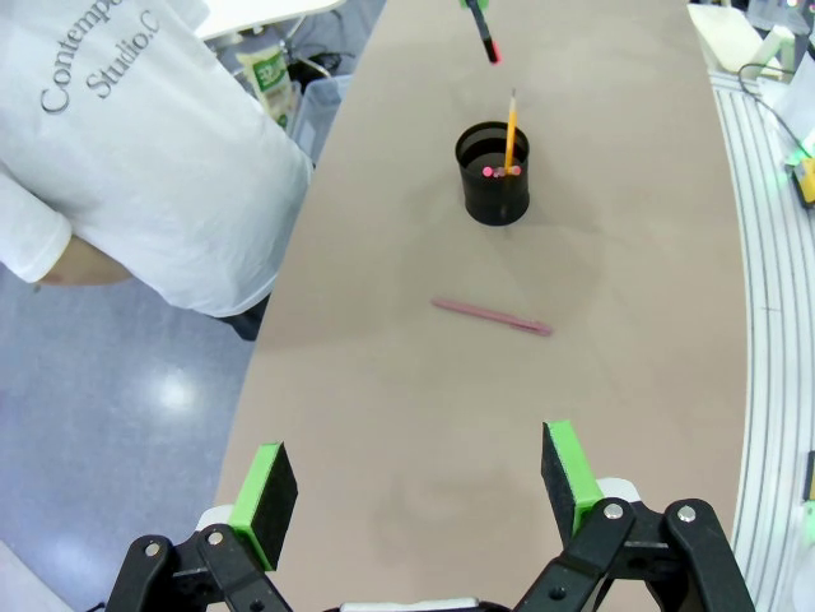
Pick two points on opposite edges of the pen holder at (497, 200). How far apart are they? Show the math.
True size ≈ 12.6 cm
Edge pixels: (492, 121), (492, 225)
Apparent size = 225 - 121 = 104 px
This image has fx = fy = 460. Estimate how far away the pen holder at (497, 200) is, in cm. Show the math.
Distance from the camera = focal length · true size / apparent size = 460 · 12.6 / 104 = 55.7 cm
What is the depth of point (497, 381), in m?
0.495
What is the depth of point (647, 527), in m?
0.090
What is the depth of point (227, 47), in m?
2.572
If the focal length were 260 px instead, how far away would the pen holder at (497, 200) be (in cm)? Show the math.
Distance from the camera = focal length · true size / apparent size = 260 · 12.6 / 104 = 31.5 cm
